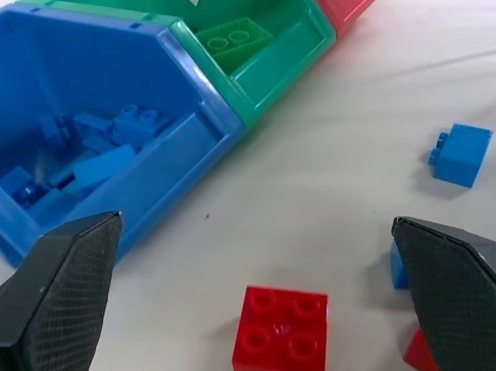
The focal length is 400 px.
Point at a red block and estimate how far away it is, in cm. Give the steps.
Pixel: (280, 338)
Edge pixels: (236, 336), (326, 345)
Size in the image = sqrt((326 - 236)**2 + (345 - 336)**2) = 90 px
True size ~ 3.1 cm
Distance = focal length * true size / size in the image = 400 * 3.1 / 90 = 13.8 cm
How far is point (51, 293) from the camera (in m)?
0.065
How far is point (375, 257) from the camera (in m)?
0.183
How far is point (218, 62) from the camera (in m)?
0.250
